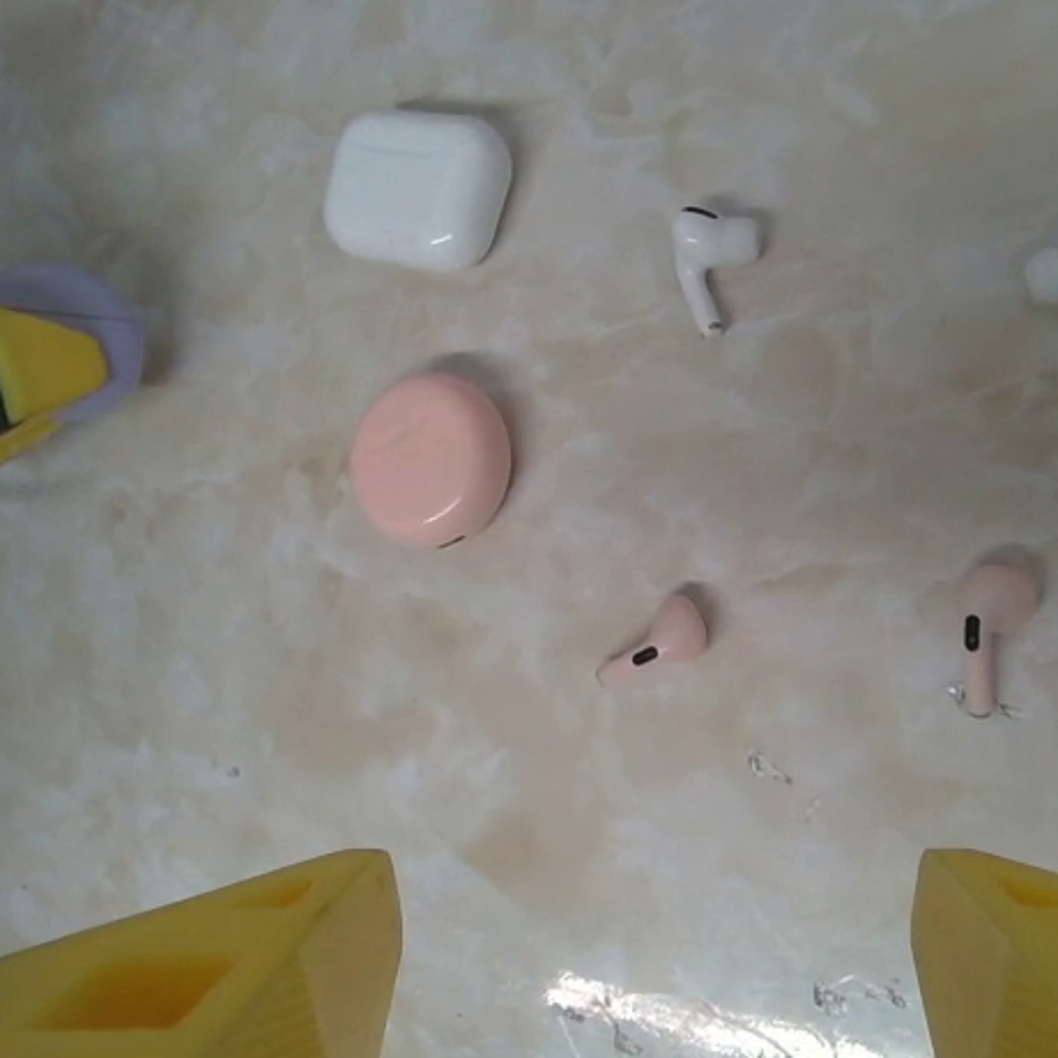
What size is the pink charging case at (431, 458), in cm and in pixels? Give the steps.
Real span ≈ 4.7 cm
Endpoints: (431, 373), (431, 546)
Span in the image = 546 - 373 = 173 px
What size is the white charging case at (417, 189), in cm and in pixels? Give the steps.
Real span ≈ 4.2 cm
Endpoints: (404, 264), (432, 114)
Span in the image = √((432 - 404)² + (264 - 114)²) = 153 px
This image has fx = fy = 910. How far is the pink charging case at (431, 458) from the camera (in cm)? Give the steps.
Distance from the camera = focal length · real span / span in the image = 910 · 4.7 / 173 = 24.7 cm
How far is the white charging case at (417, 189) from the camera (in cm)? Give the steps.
Distance from the camera = focal length · real span / span in the image = 910 · 4.2 / 153 = 25.0 cm
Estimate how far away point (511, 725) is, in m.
0.25
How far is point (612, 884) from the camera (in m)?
0.23
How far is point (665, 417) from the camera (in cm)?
23.9
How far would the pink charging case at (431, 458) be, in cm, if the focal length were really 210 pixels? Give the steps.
Distance from the camera = focal length · real span / span in the image = 210 · 4.7 / 173 = 5.7 cm
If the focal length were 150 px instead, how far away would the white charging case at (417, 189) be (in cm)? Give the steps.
Distance from the camera = focal length · real span / span in the image = 150 · 4.2 / 153 = 4.1 cm
